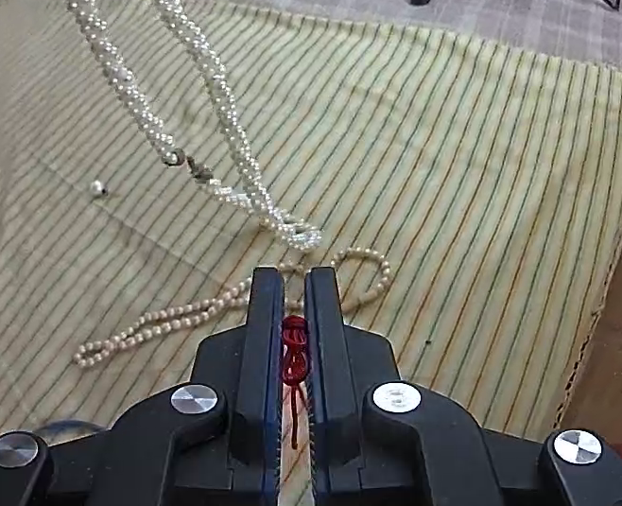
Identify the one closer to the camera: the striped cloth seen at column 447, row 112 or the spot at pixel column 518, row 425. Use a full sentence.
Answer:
Of the spot at pixel column 518, row 425 and the striped cloth seen at column 447, row 112, the one nearer the lens is the spot at pixel column 518, row 425.
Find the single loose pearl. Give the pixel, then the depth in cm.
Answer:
column 97, row 187, 32.0 centimeters
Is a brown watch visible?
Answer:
no
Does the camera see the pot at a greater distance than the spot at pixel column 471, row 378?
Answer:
I don't see the pot anywhere in the frame.
